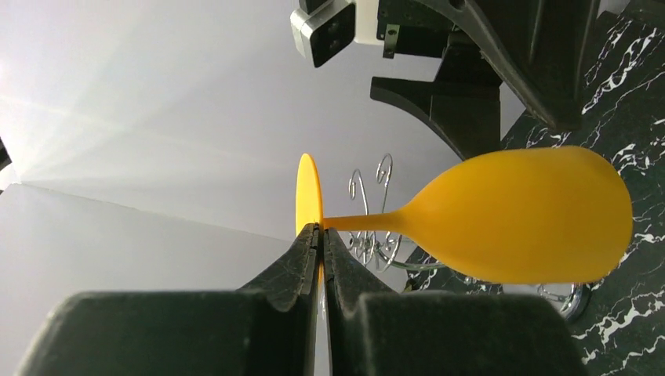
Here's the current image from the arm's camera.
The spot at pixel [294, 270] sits 92 mm from the camera.
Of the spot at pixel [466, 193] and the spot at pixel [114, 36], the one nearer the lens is the spot at pixel [466, 193].
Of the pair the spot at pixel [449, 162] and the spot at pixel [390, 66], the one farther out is the spot at pixel [449, 162].
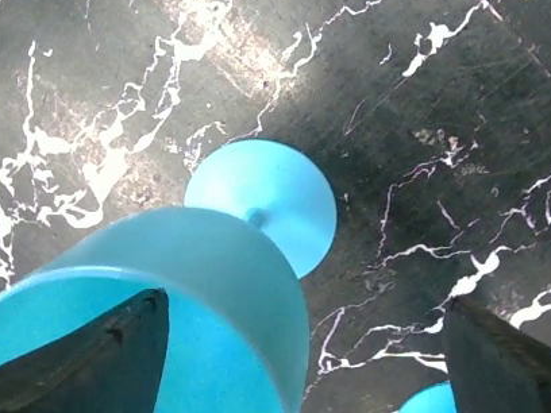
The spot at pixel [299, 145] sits 274 mm from the camera.
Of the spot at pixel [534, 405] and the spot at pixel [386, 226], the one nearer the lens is the spot at pixel [534, 405].
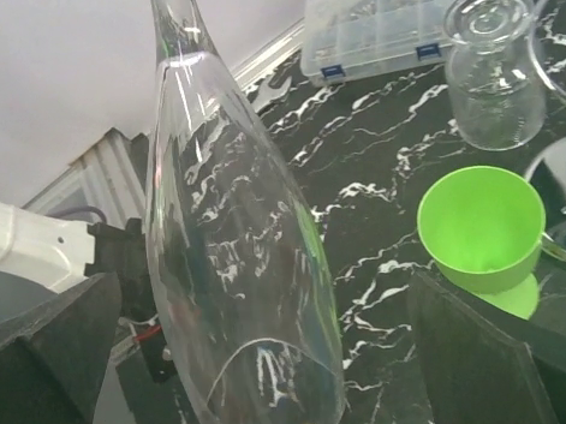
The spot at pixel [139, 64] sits 771 mm from the camera.
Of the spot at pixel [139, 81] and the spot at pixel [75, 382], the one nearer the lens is the spot at pixel [75, 382].
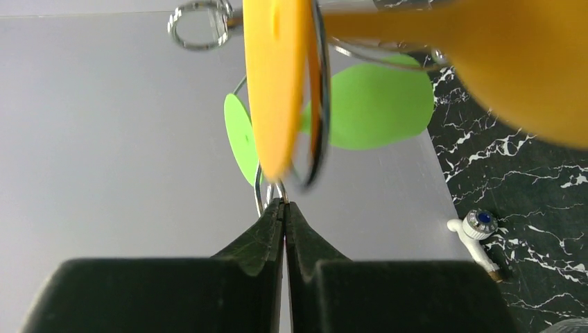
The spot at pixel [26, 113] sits 451 mm from the camera.
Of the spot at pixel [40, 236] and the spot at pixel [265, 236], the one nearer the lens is the spot at pixel [265, 236].
